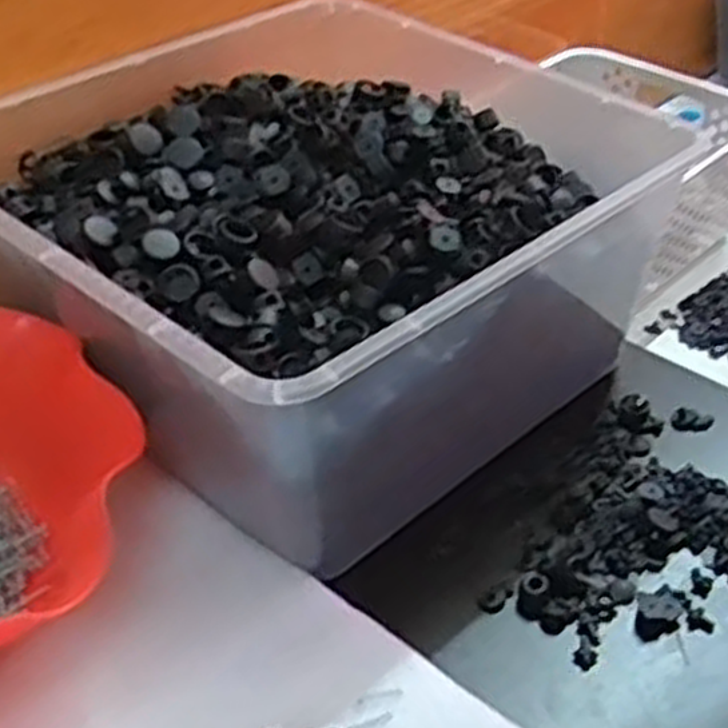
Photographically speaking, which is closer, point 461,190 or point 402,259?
point 402,259

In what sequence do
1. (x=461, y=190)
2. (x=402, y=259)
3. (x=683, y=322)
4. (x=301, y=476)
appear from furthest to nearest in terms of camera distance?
(x=683, y=322), (x=461, y=190), (x=402, y=259), (x=301, y=476)

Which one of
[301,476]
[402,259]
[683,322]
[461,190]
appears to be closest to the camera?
[301,476]

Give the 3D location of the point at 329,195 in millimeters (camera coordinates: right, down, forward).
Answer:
(-15, -82, 542)

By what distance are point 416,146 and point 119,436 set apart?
0.219m

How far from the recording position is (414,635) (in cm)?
46.6

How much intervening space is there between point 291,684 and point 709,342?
0.504 m

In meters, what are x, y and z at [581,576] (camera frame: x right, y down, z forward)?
(0.102, 0.100, 0.487)

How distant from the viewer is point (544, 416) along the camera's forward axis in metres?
0.559

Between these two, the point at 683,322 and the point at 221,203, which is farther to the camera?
the point at 683,322

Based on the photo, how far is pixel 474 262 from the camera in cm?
48.0

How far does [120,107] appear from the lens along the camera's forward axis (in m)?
0.652

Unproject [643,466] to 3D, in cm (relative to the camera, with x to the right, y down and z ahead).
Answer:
(14.8, 5.4, 55.0)

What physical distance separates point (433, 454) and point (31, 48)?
1.021 ft

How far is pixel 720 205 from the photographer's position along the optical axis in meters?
0.894

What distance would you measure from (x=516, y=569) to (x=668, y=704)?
98 mm

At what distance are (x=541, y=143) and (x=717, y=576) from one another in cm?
28.3

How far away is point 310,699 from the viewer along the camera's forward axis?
1.428 feet

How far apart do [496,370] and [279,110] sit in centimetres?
18.2

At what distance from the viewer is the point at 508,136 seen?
0.618 meters

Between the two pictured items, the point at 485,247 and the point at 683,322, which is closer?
the point at 485,247

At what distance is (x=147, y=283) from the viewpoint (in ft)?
1.588

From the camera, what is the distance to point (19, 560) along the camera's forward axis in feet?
1.632
